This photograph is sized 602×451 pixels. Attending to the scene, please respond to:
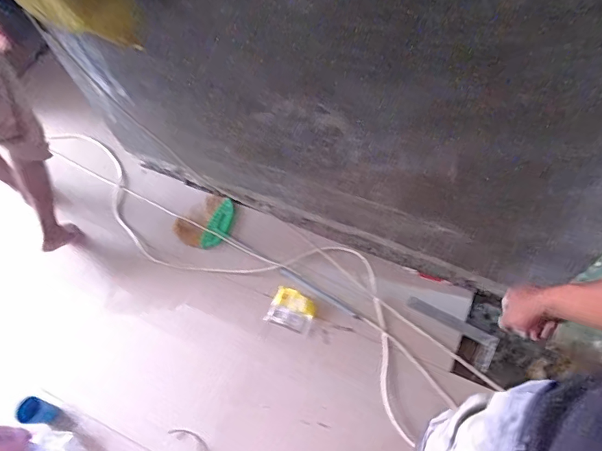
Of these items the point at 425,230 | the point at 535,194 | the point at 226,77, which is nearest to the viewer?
the point at 535,194

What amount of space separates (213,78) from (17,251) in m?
1.044

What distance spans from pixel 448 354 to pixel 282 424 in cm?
55.5

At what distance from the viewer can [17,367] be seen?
1.427 metres

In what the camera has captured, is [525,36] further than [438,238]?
No

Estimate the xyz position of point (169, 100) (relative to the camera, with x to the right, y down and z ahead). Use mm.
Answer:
(-378, -360, 1268)

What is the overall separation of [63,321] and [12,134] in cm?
63.2

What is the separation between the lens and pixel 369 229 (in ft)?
4.719

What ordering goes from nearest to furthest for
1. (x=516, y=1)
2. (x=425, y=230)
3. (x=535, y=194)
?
1. (x=516, y=1)
2. (x=535, y=194)
3. (x=425, y=230)

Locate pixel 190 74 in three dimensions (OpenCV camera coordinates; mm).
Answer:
(-280, -383, 1114)

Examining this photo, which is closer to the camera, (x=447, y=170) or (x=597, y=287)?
(x=597, y=287)

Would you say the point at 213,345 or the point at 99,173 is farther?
the point at 99,173

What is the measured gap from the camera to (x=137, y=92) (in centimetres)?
130.3

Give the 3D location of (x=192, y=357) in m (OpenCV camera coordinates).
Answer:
(-0.351, 0.429, 1.431)

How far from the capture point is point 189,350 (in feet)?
4.741

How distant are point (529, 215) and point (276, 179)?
73.5cm

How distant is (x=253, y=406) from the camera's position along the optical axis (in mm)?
1359

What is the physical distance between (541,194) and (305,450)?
95.6cm

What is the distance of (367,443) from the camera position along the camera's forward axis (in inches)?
50.83

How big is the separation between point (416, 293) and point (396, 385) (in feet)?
1.028

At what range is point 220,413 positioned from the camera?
52.83 inches

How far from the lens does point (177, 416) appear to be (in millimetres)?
1337

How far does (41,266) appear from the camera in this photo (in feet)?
5.091
